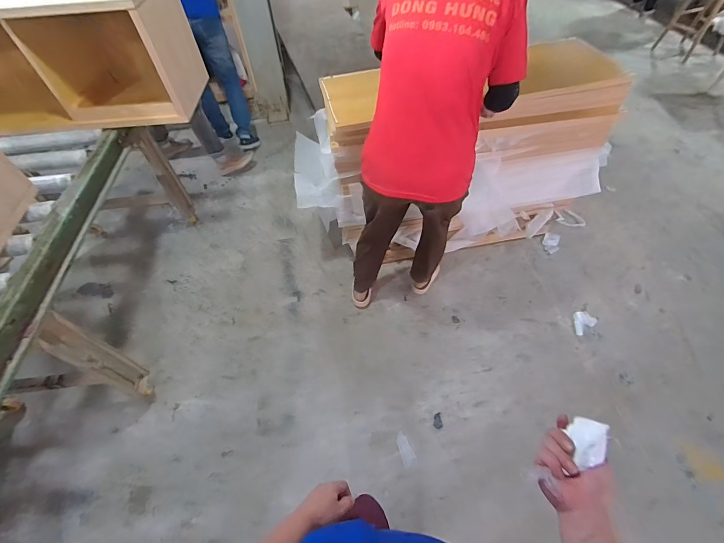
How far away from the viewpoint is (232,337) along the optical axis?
63.44 inches

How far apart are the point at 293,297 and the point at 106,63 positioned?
1.389m

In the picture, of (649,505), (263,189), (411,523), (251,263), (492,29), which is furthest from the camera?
(263,189)

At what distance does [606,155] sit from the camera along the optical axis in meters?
1.574

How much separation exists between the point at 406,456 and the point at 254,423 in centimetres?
59.9

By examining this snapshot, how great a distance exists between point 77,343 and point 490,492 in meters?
1.467

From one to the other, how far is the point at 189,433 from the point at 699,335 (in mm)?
2144

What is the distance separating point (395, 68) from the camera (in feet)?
2.933

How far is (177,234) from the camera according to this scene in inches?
80.29

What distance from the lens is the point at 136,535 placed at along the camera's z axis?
3.698 ft

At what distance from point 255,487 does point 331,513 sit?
31.83 inches

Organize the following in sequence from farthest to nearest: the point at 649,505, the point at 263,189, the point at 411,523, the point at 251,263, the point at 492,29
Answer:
the point at 263,189, the point at 251,263, the point at 649,505, the point at 411,523, the point at 492,29

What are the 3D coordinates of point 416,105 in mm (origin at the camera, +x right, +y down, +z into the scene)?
(143, -433, 902)

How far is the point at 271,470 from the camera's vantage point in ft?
4.072

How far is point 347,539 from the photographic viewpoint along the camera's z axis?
27.2 centimetres

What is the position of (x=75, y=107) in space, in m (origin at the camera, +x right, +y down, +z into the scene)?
(-1.118, -0.638, 1.343)

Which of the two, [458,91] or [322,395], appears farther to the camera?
[322,395]

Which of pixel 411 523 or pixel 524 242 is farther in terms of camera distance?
pixel 524 242

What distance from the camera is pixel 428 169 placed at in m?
0.956

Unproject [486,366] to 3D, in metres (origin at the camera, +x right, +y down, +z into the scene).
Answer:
(0.540, 0.414, 1.496)

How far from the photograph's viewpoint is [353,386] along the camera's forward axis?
141.7 centimetres

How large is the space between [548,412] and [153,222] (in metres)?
2.310

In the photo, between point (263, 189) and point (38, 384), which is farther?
point (263, 189)
